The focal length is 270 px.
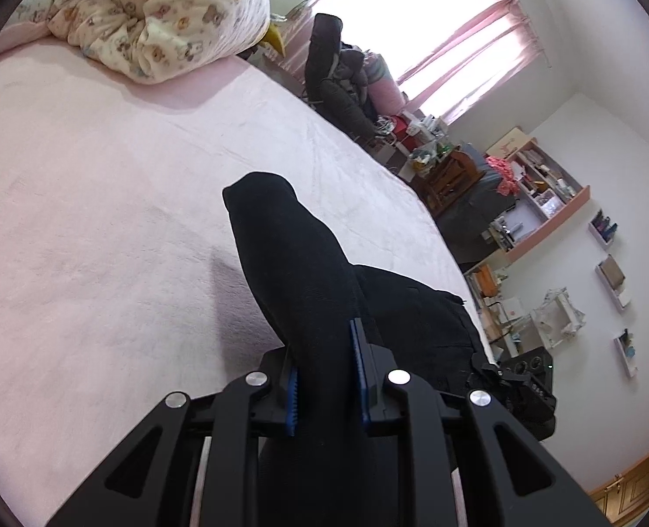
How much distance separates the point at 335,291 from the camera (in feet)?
0.420

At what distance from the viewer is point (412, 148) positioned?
76.89 inches

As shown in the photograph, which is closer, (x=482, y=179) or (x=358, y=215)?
(x=358, y=215)

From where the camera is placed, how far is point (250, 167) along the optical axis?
1.279 feet

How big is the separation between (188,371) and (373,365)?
0.150 metres

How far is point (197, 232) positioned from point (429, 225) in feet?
3.382

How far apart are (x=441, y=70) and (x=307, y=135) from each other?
201.9 cm

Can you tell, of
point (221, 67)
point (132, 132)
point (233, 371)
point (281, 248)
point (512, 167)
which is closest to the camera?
point (281, 248)

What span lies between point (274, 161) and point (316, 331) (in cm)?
42.1

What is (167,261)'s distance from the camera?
20.8 cm

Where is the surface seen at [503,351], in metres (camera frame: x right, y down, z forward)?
(1.457, 0.725, 1.739)

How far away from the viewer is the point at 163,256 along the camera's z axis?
0.207 meters

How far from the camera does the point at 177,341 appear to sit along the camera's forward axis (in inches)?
6.94

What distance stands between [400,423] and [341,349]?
0.049 m

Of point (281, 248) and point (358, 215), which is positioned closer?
point (281, 248)

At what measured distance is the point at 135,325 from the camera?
15.6 centimetres

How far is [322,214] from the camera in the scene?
47.3cm

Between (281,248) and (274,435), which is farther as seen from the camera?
(281,248)

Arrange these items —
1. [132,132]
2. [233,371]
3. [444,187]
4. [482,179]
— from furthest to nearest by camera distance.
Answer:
[444,187] → [482,179] → [132,132] → [233,371]

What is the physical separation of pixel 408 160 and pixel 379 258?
176.3cm

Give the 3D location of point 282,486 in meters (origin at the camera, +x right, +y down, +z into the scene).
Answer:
(-0.015, 0.080, 0.070)

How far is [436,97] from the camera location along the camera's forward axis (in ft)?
6.535

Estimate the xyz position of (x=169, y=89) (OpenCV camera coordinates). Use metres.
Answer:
(-0.273, -0.305, 0.338)
